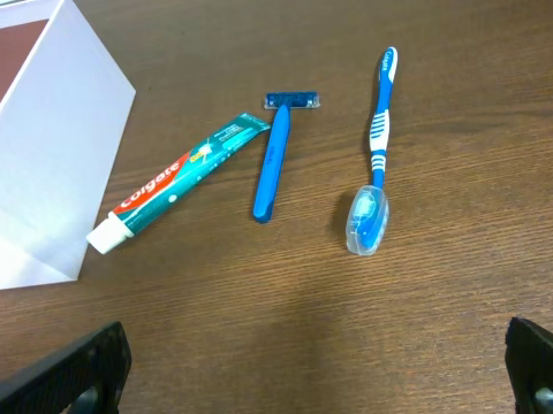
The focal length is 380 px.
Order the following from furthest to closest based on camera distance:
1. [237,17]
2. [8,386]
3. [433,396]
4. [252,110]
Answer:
1. [237,17]
2. [252,110]
3. [433,396]
4. [8,386]

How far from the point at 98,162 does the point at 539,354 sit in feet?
0.969

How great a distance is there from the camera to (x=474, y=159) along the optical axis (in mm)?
230

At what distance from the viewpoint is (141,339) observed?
22.0 cm

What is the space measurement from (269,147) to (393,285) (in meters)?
0.125

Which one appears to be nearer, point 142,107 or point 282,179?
point 282,179

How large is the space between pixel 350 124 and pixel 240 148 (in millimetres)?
85

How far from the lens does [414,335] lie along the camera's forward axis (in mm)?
183

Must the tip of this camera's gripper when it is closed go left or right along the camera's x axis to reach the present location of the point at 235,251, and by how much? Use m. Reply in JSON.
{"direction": "left", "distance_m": 0.033}

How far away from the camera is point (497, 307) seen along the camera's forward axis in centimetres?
18.0

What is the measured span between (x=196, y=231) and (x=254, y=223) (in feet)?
0.130

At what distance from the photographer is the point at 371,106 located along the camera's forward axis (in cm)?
27.7

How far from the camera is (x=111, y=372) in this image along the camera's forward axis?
90 mm

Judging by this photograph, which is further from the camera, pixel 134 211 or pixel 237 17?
pixel 237 17

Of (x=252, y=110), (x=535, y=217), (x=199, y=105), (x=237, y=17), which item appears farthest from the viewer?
(x=237, y=17)

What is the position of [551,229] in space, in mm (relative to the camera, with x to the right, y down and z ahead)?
(152, 12, 193)

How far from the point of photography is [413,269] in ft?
0.660

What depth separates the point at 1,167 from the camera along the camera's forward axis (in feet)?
0.698

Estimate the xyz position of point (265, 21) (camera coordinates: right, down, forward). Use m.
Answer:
(-0.010, -0.188, 0.378)

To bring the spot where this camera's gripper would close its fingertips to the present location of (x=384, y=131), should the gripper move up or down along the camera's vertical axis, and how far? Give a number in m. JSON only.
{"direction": "up", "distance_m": 0.085}

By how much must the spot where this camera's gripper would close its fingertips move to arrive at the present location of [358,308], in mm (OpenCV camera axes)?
(37, 20, 103)

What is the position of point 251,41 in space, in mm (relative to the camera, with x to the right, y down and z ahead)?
(-23, -160, 362)

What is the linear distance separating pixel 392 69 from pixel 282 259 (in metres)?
0.174

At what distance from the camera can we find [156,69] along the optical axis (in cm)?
37.4

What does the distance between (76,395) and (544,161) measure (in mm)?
256

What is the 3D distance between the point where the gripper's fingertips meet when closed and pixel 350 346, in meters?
0.105

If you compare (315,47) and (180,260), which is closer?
(180,260)
